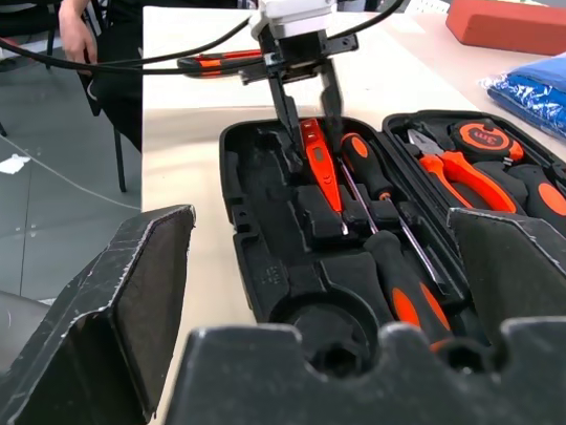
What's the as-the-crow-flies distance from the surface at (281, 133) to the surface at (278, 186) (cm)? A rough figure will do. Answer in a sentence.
It's about 6 cm.
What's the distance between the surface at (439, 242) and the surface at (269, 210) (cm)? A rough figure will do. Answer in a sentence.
It's about 12 cm.
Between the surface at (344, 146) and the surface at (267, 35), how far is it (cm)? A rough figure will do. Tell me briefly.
About 11 cm apart.
